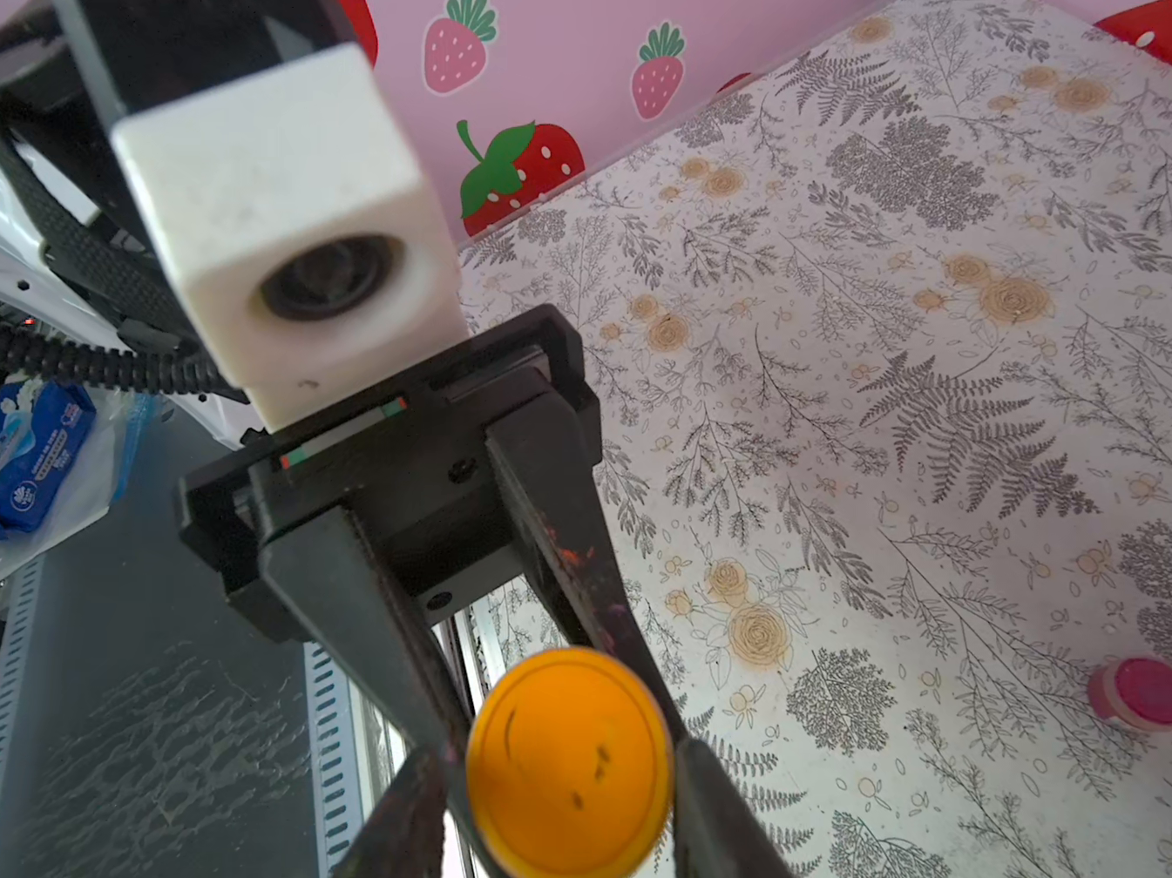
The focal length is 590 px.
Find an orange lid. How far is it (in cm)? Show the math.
Pixel: (568, 784)
Edge pixels: (465, 772), (674, 772)
Span in pixels = 674 − 465 = 209 px
Actual span ≈ 3.1 cm
Depth = focal length × actual span ÷ span in pixels = 590 × 3.1 ÷ 209 = 8.8 cm
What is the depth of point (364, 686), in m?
0.106
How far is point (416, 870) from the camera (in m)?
0.078
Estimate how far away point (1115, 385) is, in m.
0.400
